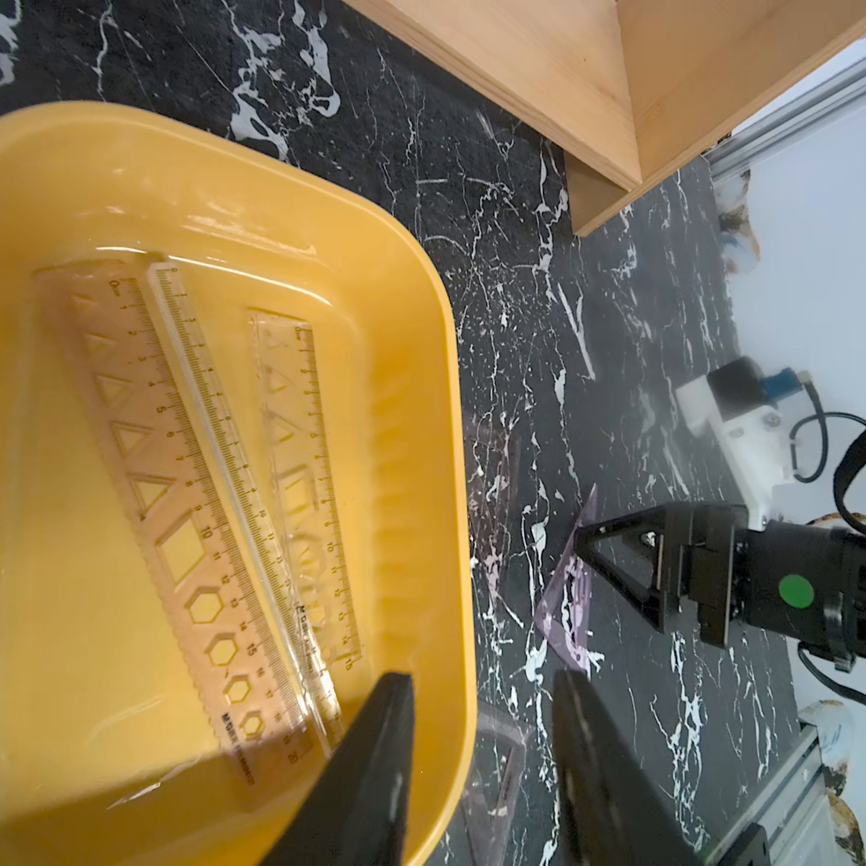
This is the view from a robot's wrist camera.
* **the stencil ruler at pixel <121, 311> span:** 20.8 cm.
